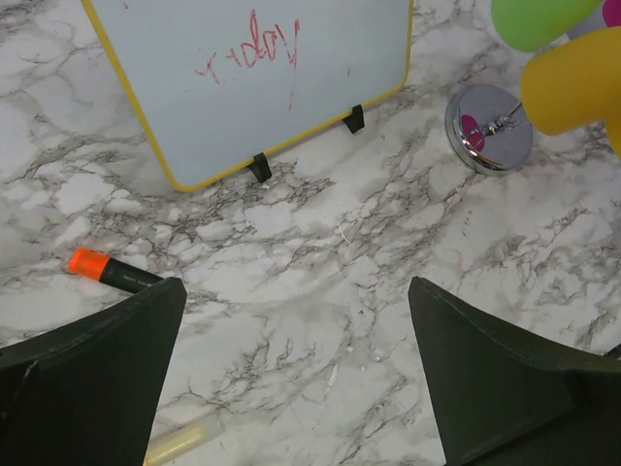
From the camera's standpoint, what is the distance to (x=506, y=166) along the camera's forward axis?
0.569m

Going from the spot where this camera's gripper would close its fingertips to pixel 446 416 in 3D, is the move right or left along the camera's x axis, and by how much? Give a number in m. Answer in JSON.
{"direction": "right", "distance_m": 0.046}

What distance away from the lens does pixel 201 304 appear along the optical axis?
424mm

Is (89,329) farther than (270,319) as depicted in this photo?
No

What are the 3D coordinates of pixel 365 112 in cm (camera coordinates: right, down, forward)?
(7.3, -17.7, 53.5)

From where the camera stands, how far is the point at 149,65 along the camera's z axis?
0.327 m

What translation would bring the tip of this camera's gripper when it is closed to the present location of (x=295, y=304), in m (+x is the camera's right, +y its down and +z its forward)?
(-0.015, 0.060, 0.304)

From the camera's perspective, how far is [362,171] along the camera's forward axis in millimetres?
514

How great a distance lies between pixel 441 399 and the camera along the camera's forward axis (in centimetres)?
11.4

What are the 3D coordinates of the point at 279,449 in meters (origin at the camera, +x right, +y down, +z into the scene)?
(-0.037, 0.233, 0.415)

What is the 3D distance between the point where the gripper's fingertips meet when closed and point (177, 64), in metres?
0.284

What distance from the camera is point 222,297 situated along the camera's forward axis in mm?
431

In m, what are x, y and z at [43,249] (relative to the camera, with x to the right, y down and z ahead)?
(-0.281, 0.012, 0.391)

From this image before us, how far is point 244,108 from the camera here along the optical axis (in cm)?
40.3

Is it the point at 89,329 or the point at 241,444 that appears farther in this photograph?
the point at 241,444

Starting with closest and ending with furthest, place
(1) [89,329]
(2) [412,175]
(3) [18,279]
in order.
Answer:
1. (1) [89,329]
2. (3) [18,279]
3. (2) [412,175]

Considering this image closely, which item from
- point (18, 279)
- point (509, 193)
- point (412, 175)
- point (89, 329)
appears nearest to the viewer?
point (89, 329)

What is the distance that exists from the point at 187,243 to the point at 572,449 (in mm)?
417

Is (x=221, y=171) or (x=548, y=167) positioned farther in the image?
(x=548, y=167)

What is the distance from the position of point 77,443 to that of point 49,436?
11mm

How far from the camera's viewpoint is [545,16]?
356 mm

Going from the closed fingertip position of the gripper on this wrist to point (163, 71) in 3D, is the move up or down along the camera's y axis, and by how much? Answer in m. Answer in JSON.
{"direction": "up", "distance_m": 0.167}

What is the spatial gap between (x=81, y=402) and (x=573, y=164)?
2.461ft

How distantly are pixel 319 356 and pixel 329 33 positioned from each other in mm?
365

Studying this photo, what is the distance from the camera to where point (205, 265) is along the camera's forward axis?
1.422ft

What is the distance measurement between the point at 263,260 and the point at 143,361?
34.0 centimetres

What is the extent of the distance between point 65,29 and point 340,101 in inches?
13.20
